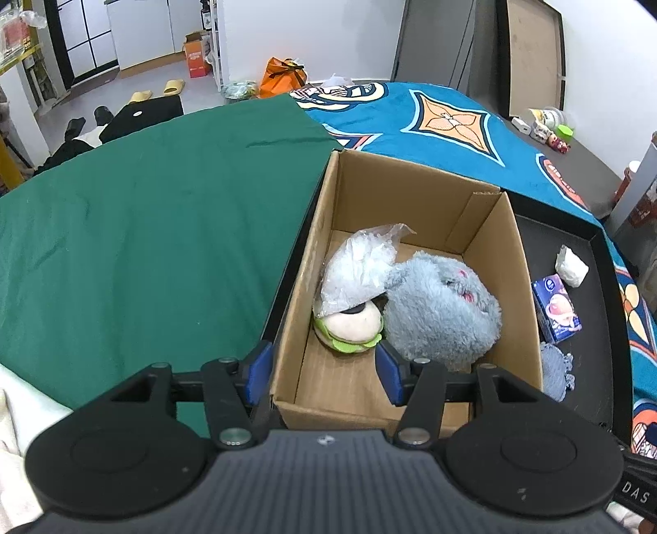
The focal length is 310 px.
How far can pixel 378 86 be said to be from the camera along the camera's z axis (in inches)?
20.91

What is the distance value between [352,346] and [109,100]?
2.327 meters

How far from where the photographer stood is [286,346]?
14.6 centimetres

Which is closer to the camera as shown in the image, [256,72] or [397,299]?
[397,299]

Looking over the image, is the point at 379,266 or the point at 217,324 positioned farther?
the point at 217,324

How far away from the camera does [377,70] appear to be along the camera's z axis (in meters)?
1.394

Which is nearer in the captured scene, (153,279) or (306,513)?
(306,513)

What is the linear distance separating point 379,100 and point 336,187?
362 mm

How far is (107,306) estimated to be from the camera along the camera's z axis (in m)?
0.257

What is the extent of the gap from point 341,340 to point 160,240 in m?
0.232

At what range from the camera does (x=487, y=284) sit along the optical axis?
0.751 feet

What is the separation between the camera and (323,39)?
1.151 meters

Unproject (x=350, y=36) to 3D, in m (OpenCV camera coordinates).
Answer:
(0.126, -1.176, 1.176)

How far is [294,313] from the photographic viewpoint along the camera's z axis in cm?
15.6

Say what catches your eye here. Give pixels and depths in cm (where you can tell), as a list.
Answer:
- grey plush [444, 311]: 18.4 cm
- cardboard box [415, 192]: 24.8 cm
- burger plush [349, 328]: 21.2 cm
- clear plastic bag [361, 263]
- green cloth [143, 229]: 31.3 cm

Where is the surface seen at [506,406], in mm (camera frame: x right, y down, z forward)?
(47, 34, 63)

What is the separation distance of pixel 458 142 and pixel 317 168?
25.3 cm

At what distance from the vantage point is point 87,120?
133.6 cm
